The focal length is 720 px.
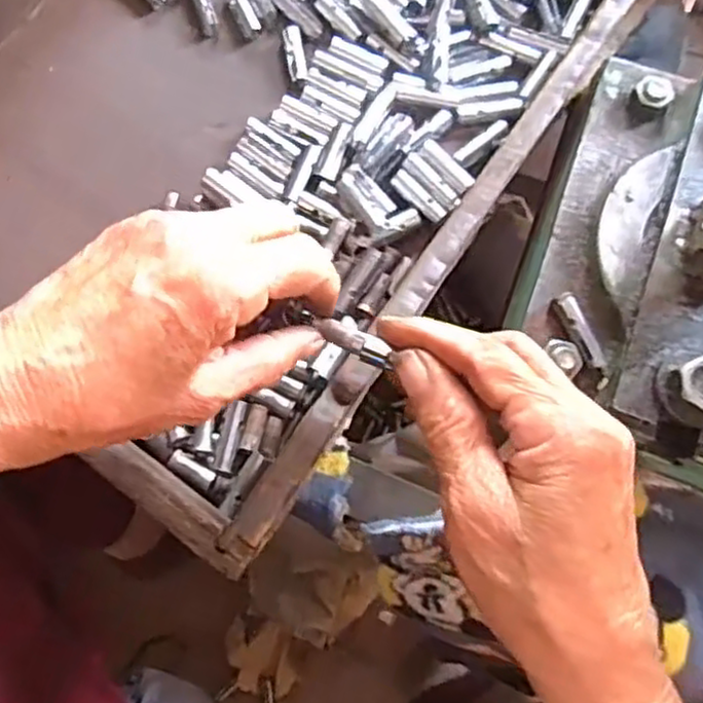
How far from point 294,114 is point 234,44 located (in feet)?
0.22

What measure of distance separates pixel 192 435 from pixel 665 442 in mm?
235

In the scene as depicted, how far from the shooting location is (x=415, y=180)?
41.5cm

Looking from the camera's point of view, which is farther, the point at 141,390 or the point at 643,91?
the point at 643,91

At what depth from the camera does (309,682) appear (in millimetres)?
783

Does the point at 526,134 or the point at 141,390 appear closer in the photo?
the point at 141,390

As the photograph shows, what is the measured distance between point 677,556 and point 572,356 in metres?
0.12

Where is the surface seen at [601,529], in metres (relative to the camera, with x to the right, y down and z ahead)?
(0.078, 0.055, 0.251)

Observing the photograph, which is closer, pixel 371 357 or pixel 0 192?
pixel 371 357

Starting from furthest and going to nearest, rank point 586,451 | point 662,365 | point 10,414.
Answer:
1. point 662,365
2. point 586,451
3. point 10,414

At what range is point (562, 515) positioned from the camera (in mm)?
246

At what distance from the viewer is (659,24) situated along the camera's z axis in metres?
0.47

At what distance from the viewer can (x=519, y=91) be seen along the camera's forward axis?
16.91 inches

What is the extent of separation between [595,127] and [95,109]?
0.30 meters

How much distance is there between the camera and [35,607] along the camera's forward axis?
40.1 cm

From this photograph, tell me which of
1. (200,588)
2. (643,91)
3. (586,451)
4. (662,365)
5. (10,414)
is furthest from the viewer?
(200,588)

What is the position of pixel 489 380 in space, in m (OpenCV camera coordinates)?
(0.048, 0.009, 0.269)

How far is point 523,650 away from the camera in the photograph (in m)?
0.26

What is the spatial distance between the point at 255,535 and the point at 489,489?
109mm

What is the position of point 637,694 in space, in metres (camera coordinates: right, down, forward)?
(0.087, 0.105, 0.252)

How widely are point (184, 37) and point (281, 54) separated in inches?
2.59

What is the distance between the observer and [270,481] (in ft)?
1.05

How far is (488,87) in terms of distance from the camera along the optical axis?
430 millimetres
